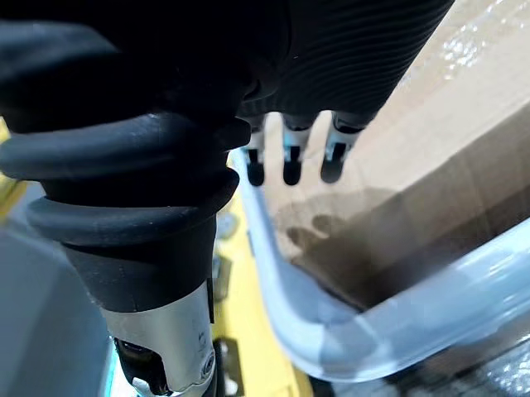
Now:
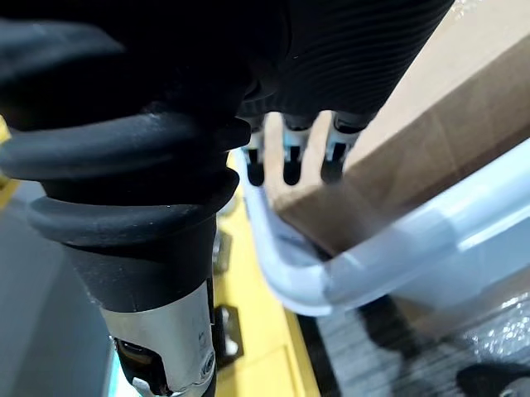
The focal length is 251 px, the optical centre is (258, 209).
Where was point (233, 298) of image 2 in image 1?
[233, 331]
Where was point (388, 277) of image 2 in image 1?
[421, 342]
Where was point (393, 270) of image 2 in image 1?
[427, 335]
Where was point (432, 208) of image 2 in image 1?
[469, 264]
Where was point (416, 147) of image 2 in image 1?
[442, 192]
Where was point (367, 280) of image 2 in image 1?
[396, 346]
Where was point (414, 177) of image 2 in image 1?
[438, 221]
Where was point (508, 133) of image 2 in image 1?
out of view
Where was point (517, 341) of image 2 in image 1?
out of view
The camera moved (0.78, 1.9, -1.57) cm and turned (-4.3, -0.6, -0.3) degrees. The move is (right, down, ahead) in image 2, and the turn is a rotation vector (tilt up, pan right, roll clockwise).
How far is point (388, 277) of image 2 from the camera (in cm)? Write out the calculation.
Same point in image 1: (421, 342)
Lens distortion: small
Without the rotation = (421, 342) rotated by (4.3, 0.6, 0.3) degrees = (418, 320)
Shift in y = 320 − 277 = 43 px
Pixels from centre = 320 − 209 = 111 px
Depth = (focal length × move down − pixels from centre × move ahead) ÷ shift = (251 × 1.9 − 111 × (-1.57)) ÷ 43 = (476.9 − (-174.27)) ÷ 43 = 651.17 ÷ 43 = 15.1 cm
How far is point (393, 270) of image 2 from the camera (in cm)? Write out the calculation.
Same point in image 1: (427, 335)
Lens distortion: small
Without the rotation = (427, 335) rotated by (4.3, 0.6, 0.3) degrees = (424, 314)
Shift in y = 314 − 270 = 44 px
Pixels from centre = 314 − 209 = 105 px
Depth = (focal length × move down − pixels from centre × move ahead) ÷ shift = (251 × 1.9 − 105 × (-1.57)) ÷ 44 = (476.9 − (-164.85)) ÷ 44 = 641.75 ÷ 44 = 14.6 cm
